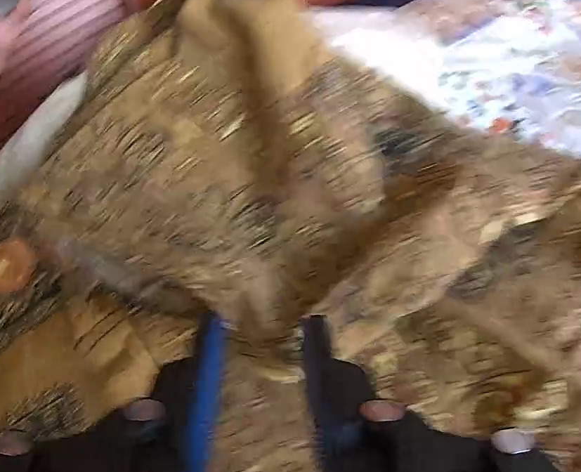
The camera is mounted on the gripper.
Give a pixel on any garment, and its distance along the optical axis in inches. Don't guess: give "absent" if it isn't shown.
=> [405, 232], 6in
